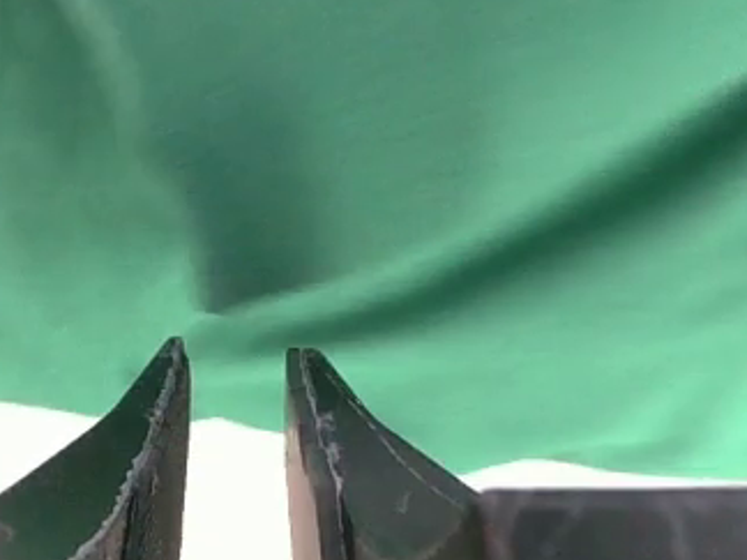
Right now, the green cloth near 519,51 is 9.4cm from the gripper tips.
